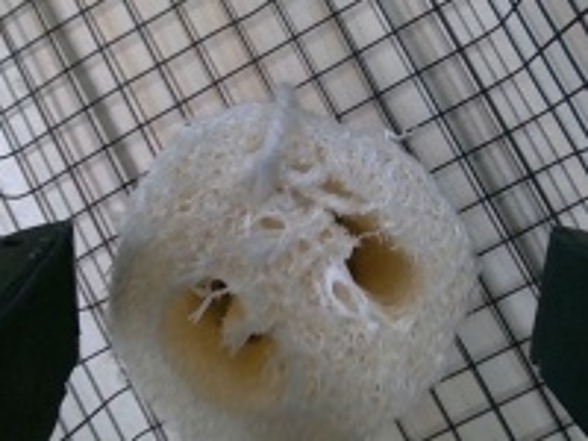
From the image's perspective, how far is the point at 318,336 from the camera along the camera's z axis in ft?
0.347

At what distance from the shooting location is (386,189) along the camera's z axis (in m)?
0.099

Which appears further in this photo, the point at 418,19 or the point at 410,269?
the point at 418,19

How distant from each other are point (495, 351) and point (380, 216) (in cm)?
9.9

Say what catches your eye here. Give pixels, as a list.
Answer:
- mesh [63,36]

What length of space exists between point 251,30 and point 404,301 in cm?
10.9

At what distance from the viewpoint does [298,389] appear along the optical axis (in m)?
0.108

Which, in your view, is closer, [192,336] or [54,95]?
[192,336]

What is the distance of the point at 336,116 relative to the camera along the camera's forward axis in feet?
0.604

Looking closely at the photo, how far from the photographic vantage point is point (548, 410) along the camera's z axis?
0.181m

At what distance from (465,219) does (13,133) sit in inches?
5.37

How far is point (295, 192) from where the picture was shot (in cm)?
10.0

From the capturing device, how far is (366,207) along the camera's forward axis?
10.0cm

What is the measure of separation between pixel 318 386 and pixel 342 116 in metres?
0.096

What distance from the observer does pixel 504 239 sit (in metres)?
0.182

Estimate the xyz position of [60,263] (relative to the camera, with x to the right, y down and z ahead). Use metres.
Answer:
(-0.034, 0.006, 0.090)

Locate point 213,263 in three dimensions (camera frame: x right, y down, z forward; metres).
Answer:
(-0.013, 0.007, 0.102)
